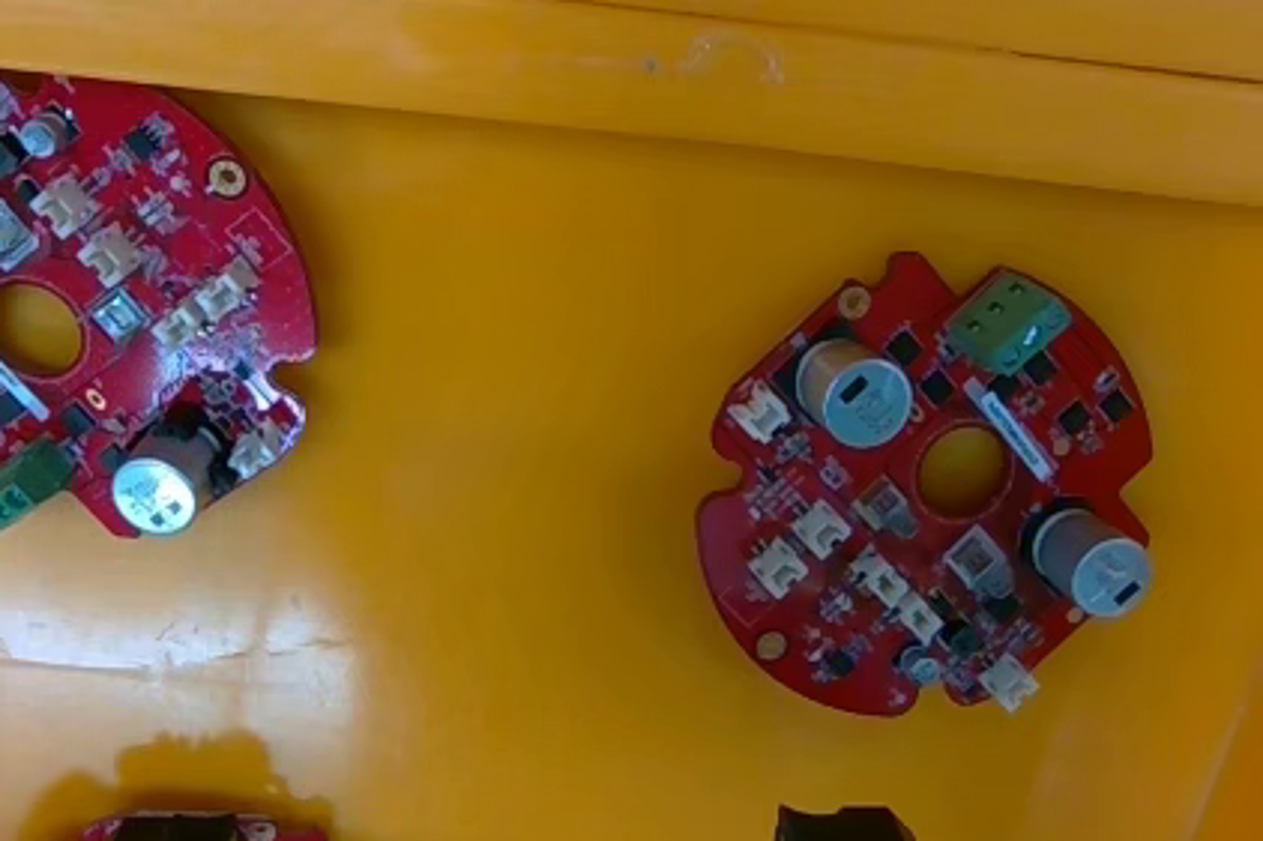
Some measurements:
the circuit board seen at (x=830, y=573) width, estimated (cm): 9
